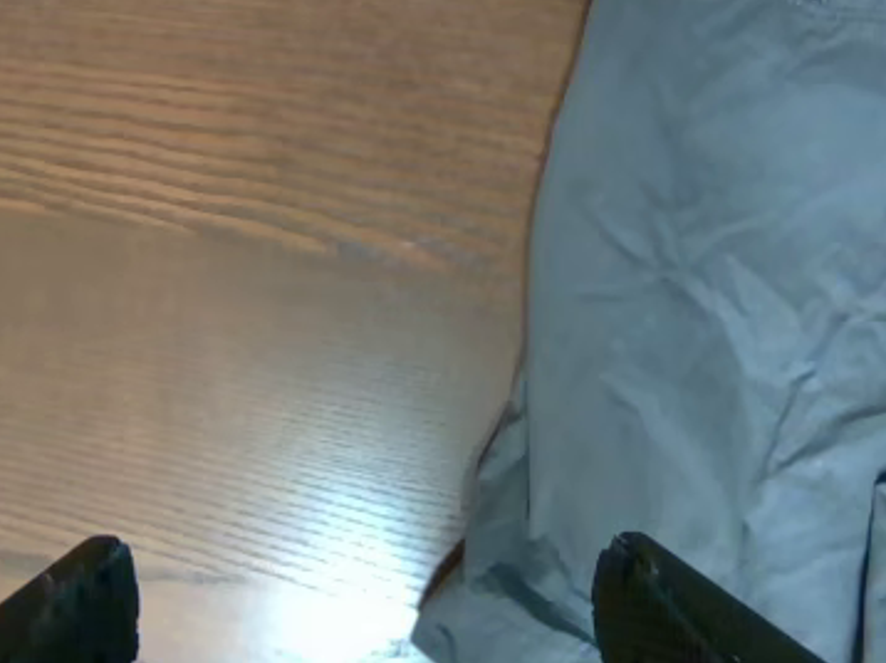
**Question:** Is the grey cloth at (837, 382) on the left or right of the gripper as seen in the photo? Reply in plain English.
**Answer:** Aligning the TCP with the grey cloth requires a shift to the right.

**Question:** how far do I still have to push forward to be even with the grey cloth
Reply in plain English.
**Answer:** Moving straight along its axis, the tool tip reaches the level of the grey cloth after 0.263 metres.

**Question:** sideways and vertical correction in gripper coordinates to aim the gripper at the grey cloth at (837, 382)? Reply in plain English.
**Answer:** Aligning the claw with the grey cloth at (837, 382) in the gripper frame takes 0.231 metres right and 0.140 metres down.

